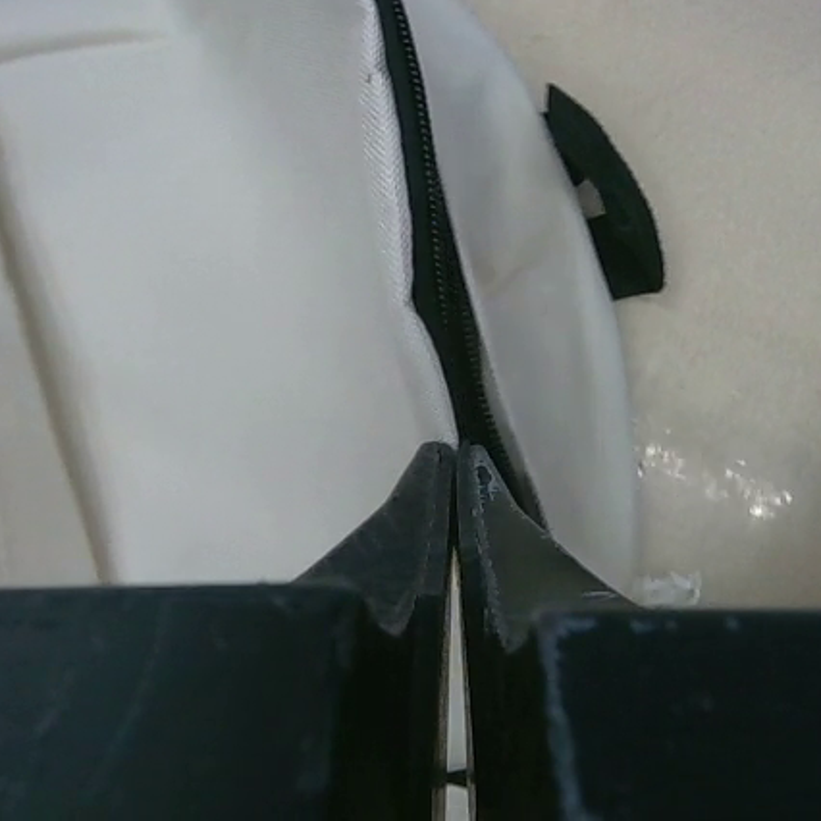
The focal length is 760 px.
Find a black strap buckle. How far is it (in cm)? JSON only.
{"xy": [611, 195], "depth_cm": 22.6}
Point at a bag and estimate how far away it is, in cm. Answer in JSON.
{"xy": [197, 282], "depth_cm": 24.9}
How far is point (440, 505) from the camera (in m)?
0.11
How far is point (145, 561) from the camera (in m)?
0.24
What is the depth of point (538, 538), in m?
0.10
